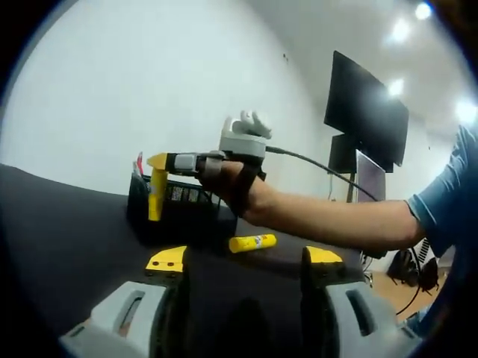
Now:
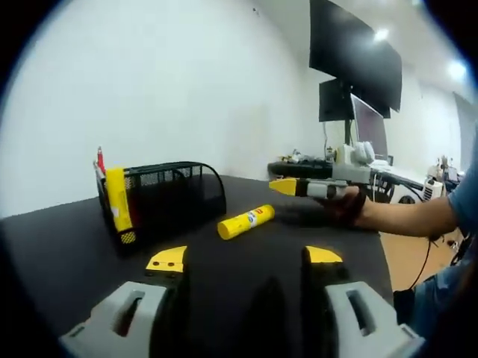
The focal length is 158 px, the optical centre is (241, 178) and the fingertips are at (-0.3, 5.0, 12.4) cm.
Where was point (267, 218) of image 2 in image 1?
[270, 244]
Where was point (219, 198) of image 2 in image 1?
[231, 221]
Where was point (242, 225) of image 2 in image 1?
[249, 244]
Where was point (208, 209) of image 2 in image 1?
[220, 230]
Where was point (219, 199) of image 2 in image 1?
[230, 222]
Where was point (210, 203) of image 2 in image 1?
[222, 223]
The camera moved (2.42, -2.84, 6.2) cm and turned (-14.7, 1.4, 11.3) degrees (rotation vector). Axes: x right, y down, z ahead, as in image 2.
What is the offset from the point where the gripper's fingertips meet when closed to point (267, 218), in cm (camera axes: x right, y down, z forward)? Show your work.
Match in image 1: (270, 244)
Lens distortion: too large to triangulate
Depth ≈ 27.5 cm
Right of the camera = (x − centre x) × depth / focal length = (267 − 241) × 27.5 / 158 = 4.5 cm
Down from the camera = (y − centre y) × depth / focal length = (218 − 178) × 27.5 / 158 = 7.0 cm
Offset = (right, down, depth) − fingertips = (4.5, 7.0, 27.5) − (-0.3, 5.0, 12.4) = (4.8, 2.0, 15.1) cm
Between the fingers? no
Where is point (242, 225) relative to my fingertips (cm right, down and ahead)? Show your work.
Match in image 1: (249, 244)
Lens distortion: too large to triangulate
Depth ≈ 23.5 cm
Right of the camera ≈ 0.1 cm
Down from the camera ≈ 7.2 cm
Offset = (right, down, depth) − fingertips = (0.1, 7.2, 23.5) − (-0.3, 5.0, 12.4) = (0.4, 2.2, 11.1) cm
Between the fingers? no
